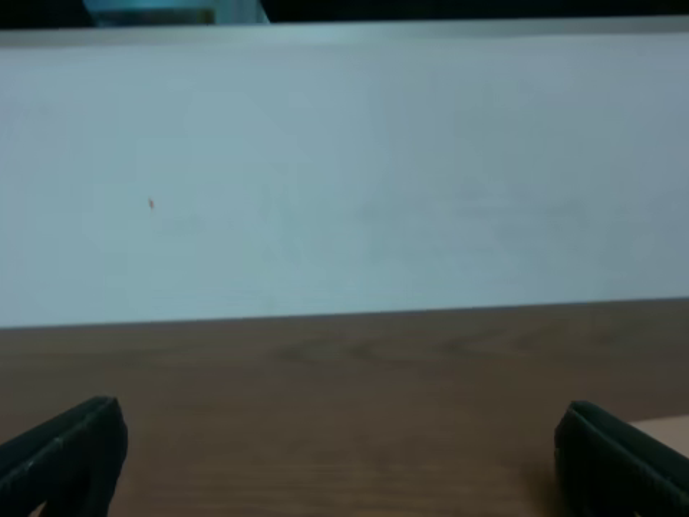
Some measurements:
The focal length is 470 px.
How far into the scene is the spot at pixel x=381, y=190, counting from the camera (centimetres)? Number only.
61

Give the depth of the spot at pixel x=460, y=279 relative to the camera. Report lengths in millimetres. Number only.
651

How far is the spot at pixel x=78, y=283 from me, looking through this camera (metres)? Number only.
0.64

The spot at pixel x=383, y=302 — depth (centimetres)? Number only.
66

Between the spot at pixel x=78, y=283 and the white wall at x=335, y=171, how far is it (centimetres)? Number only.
39

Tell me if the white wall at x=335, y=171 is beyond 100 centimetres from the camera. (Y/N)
N.

